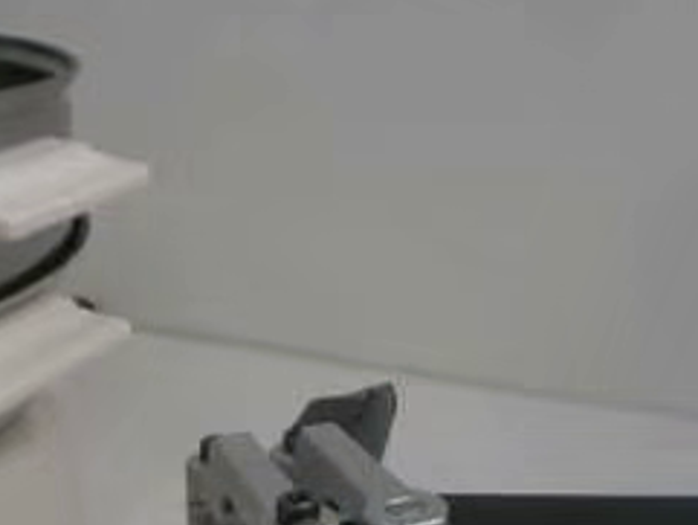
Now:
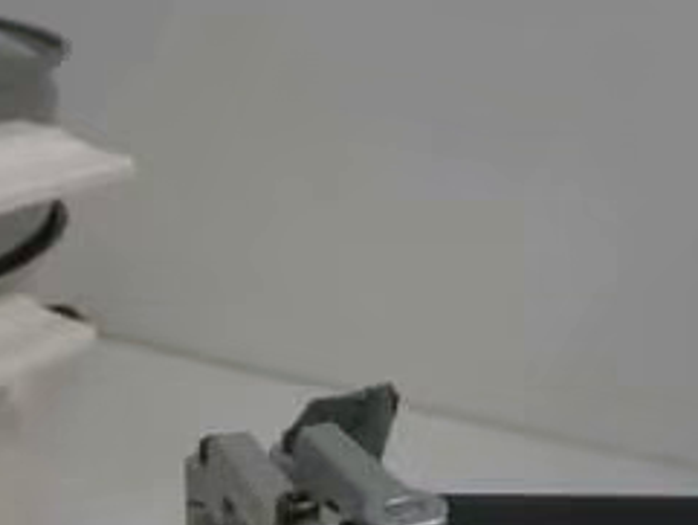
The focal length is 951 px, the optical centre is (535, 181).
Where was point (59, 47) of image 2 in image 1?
[72, 66]
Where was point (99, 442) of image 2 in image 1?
[129, 427]
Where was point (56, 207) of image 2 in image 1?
[81, 216]
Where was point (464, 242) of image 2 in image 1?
[458, 217]
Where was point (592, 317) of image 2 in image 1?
[583, 280]
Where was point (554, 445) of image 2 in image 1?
[555, 401]
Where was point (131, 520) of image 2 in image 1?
[167, 496]
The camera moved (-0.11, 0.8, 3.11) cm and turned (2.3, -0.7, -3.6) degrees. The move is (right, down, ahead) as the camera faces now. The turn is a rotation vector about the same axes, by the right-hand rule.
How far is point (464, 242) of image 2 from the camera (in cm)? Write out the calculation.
Same point in image 1: (458, 217)
Lens distortion: small
Without the rotation = (458, 217) rotated by (-2.3, 0.7, 3.6) degrees = (466, 251)
Shift in y = 251 − 242 = 9 px, too small to triangulate
Depth by eye ≈ 57.5 cm
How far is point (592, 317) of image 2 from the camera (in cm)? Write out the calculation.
Same point in image 1: (583, 280)
Lens distortion: small
Without the rotation = (583, 280) rotated by (-2.3, 0.7, 3.6) degrees = (587, 322)
Shift in x = 587 − 592 = -5 px, too small to triangulate
Depth by eye ≈ 56.8 cm
